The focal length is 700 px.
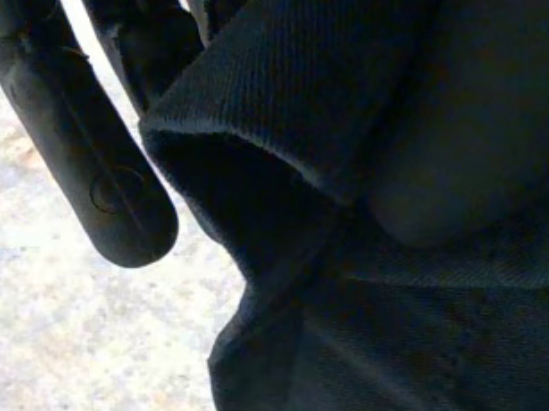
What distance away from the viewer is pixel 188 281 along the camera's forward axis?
2.012 ft

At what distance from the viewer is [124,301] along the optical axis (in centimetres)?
60.5

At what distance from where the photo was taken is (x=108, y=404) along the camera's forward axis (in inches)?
23.91

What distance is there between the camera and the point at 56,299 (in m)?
0.597

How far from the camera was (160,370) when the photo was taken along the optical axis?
61.3 centimetres

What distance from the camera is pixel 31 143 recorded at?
0.588 meters

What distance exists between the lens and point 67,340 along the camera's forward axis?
60.0cm

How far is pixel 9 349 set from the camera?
1.944 ft

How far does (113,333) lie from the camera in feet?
1.984
